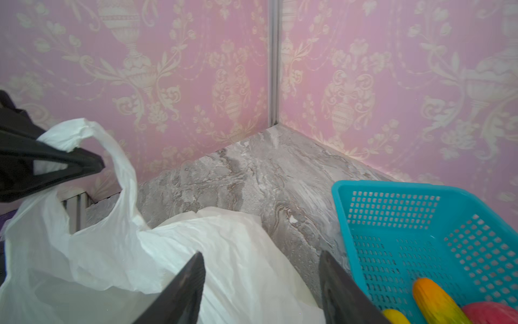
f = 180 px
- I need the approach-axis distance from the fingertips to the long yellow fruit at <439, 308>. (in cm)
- 7.5 centimeters
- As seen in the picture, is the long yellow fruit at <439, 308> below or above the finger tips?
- below
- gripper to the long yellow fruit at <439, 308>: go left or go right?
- right
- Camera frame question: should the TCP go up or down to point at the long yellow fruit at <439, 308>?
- down
